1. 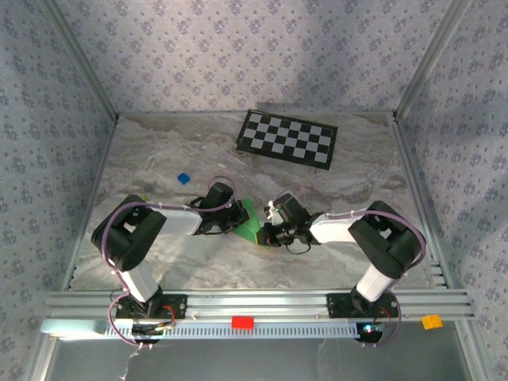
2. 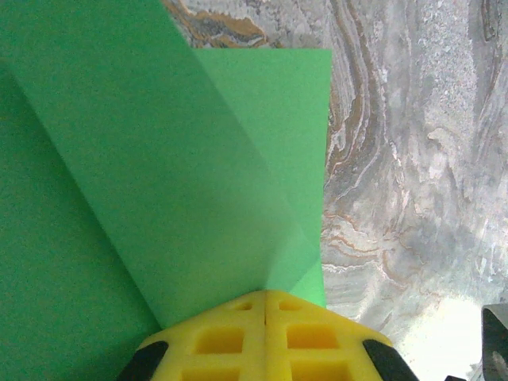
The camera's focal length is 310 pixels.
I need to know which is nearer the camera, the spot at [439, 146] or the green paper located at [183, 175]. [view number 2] The green paper located at [183, 175] is nearer the lens.
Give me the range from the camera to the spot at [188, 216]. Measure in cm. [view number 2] Depth: 6.8 cm.
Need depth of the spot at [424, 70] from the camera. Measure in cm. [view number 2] It's roughly 13.2 cm from the lens.
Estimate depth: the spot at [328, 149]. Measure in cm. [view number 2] I'd estimate 9.9 cm.
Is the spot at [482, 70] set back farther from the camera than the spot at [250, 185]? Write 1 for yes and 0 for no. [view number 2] 1
